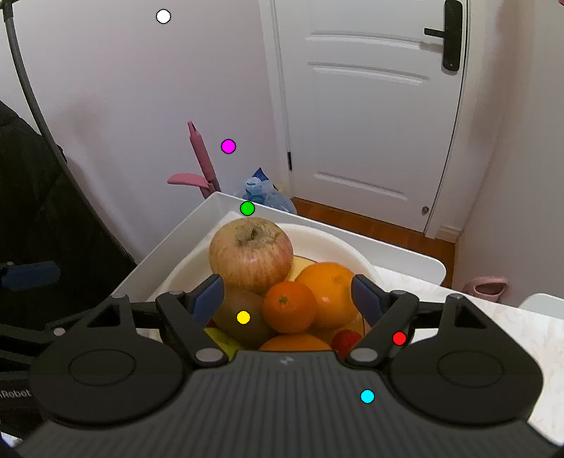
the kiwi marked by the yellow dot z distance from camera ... 173 millimeters
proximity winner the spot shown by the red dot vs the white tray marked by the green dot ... the spot shown by the red dot
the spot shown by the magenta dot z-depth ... 1008 millimeters
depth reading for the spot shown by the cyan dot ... 43 millimeters
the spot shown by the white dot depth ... 534 millimeters
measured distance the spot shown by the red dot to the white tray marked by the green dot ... 251 millimeters
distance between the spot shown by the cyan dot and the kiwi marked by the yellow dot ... 142 millimeters
